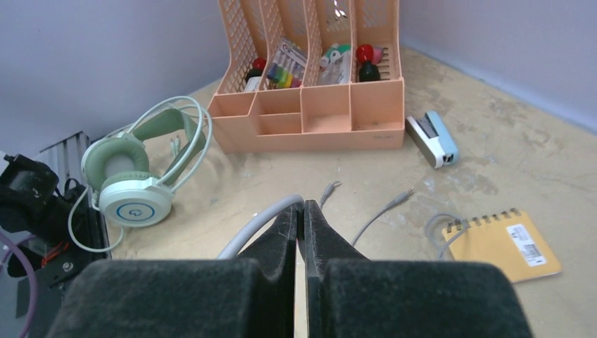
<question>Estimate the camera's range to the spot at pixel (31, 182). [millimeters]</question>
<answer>428 mm, roughly.</answer>
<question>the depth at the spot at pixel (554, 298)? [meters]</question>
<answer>0.330 m or so.</answer>
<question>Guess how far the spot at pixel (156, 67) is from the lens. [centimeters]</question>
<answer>It's about 71.5 cm away.</answer>
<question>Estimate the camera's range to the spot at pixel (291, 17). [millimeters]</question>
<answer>The spot at pixel (291, 17) sits about 675 mm away.</answer>
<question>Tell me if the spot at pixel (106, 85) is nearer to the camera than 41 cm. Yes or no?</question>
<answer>No.</answer>
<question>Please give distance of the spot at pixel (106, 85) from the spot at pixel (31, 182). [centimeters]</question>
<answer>About 33.6 cm, straight-line.</answer>
